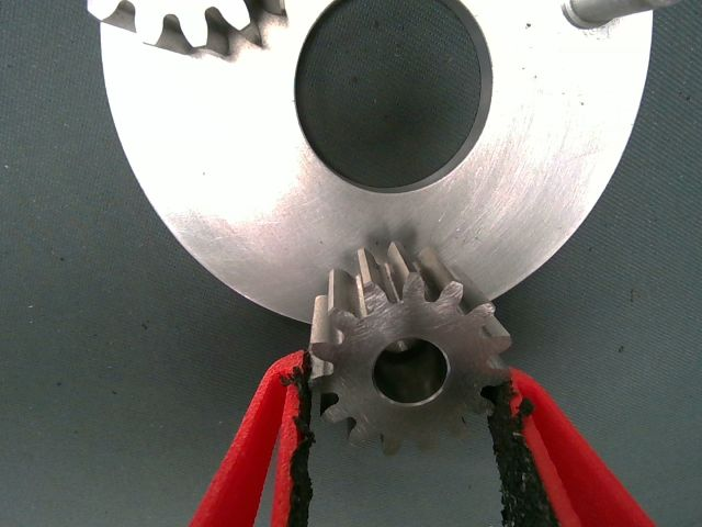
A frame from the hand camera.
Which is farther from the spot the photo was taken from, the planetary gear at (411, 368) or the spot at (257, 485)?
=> planetary gear at (411, 368)
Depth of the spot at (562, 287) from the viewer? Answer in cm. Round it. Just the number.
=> 14
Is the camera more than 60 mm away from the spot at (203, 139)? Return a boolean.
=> true
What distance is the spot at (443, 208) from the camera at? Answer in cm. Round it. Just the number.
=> 12
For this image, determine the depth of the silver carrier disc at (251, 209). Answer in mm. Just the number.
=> 113
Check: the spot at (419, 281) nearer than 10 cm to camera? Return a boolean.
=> true
